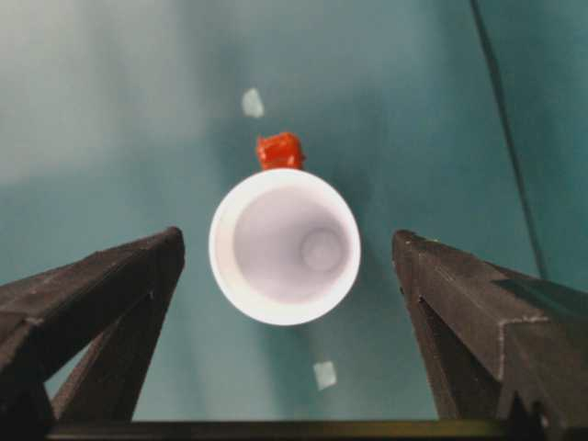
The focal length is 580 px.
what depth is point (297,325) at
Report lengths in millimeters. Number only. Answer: 384
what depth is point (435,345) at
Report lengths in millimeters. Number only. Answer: 104
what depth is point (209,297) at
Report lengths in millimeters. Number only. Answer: 385
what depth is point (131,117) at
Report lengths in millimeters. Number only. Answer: 377
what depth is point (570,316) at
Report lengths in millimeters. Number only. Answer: 68
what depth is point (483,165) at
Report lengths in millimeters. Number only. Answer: 370
